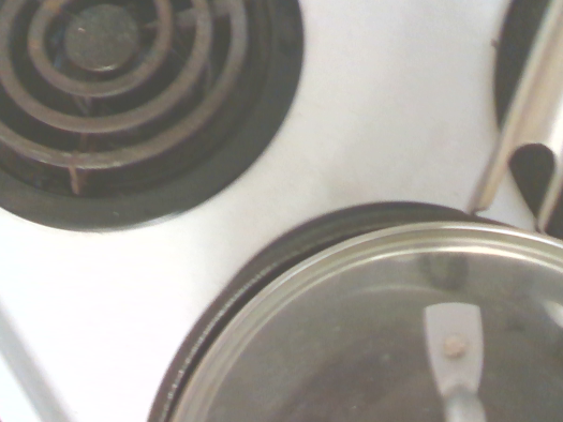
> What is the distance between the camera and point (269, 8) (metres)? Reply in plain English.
I'd estimate 0.321 m.
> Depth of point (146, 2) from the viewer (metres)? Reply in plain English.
0.327 m from the camera.
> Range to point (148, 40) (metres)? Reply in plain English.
Roughly 0.319 m.
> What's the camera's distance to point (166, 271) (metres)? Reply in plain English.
It's roughly 0.295 m from the lens.
